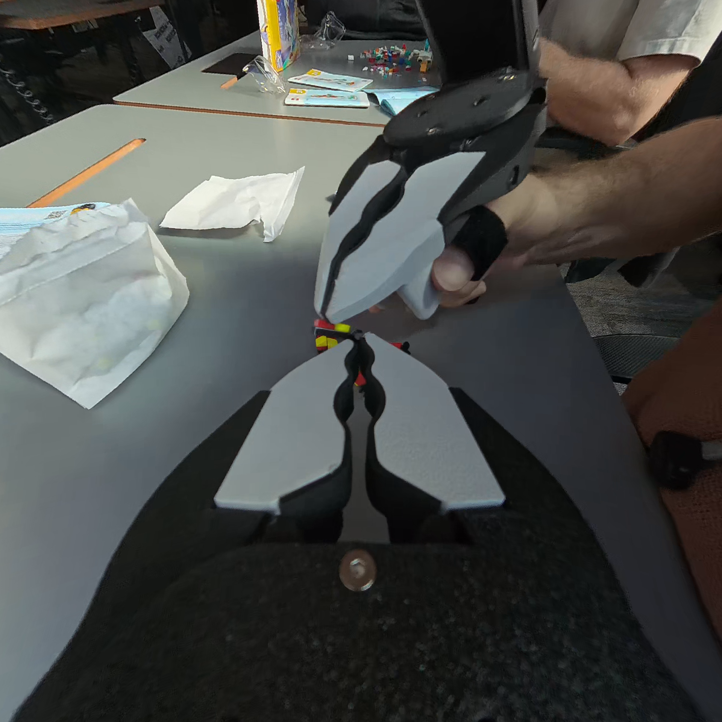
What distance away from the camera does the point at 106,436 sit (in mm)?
190

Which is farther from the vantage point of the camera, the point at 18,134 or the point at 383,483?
the point at 18,134

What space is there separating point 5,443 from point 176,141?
511 mm

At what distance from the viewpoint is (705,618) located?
148 mm

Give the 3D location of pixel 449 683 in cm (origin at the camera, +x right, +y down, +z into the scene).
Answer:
(1.1, 4.1, 3.9)

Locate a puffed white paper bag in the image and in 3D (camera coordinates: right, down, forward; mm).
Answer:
[78,297], at (-166, -38, 178)

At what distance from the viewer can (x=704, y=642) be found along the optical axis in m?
0.14

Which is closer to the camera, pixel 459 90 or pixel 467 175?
pixel 467 175

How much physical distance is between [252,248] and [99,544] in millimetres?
269

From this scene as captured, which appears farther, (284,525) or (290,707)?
(284,525)

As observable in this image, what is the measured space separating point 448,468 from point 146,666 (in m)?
0.06

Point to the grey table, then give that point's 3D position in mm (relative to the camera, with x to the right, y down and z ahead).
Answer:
[219, 297], at (-127, -57, 272)

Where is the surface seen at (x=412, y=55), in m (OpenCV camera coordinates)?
(0.168, -0.994, 0.984)

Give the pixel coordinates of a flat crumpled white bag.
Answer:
(234, 201)

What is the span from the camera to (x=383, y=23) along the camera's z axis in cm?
107.8

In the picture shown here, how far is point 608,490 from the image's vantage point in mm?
184

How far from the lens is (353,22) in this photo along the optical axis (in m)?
1.07

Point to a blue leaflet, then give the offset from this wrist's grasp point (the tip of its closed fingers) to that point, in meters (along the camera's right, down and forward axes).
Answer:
(27, 219), offset (-0.360, -0.145, 0.184)

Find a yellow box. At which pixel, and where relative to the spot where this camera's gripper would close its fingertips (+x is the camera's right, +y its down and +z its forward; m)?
(278, 31), offset (-0.200, -0.793, 0.593)

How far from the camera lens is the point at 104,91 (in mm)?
2823

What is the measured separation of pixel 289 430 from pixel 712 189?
12.76 inches

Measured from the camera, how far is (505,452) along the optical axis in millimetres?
75
